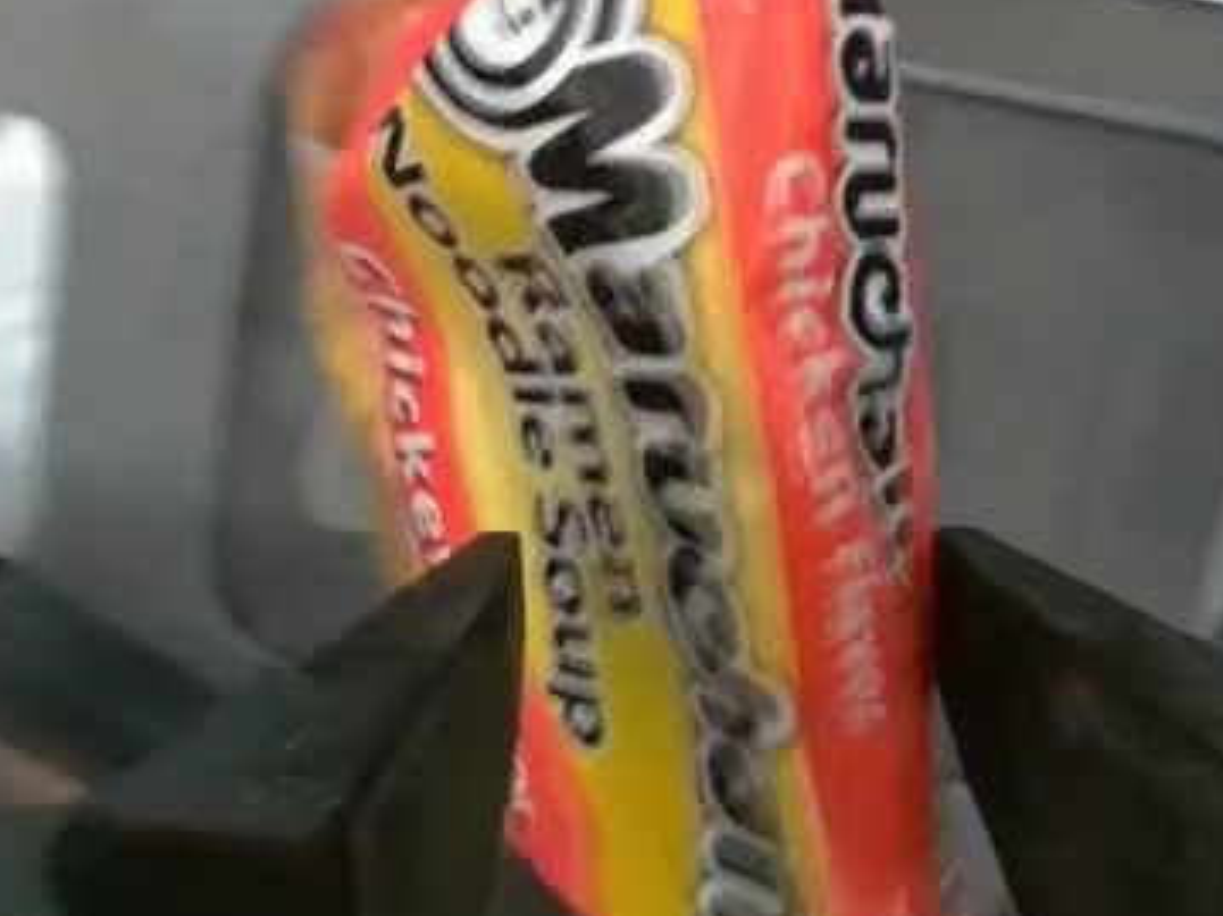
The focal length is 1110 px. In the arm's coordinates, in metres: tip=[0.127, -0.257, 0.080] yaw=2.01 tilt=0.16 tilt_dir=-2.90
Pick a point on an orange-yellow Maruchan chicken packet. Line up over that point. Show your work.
Orange-yellow Maruchan chicken packet: pixel (594, 97)
Going straight down, the gripper lands at: (724, 583)
Gap right in the image ~ -0.011 m
Gap up in the image ~ 0.046 m
Image right, in the arm's axes = (cos(yaw), sin(yaw)) = (cos(2.01), sin(2.01)) = (-0.425, 0.905)
Image up, in the arm's axes = (-sin(yaw), cos(yaw)) = (-0.905, -0.425)
Move = gap right * image right + gap up * image up = -0.011 * (-0.425, 0.905) + 0.046 * (-0.905, -0.425) = (-0.037, -0.030) m
Target = tip + move = (0.127, -0.257) + (-0.037, -0.030) = (0.090, -0.287) m
Distance to move = sqrt((-0.037)**2 + (-0.030)**2) = 0.048 m
Lined up before the move (within 0.02 m)? 0.048 >= 0.02, so no
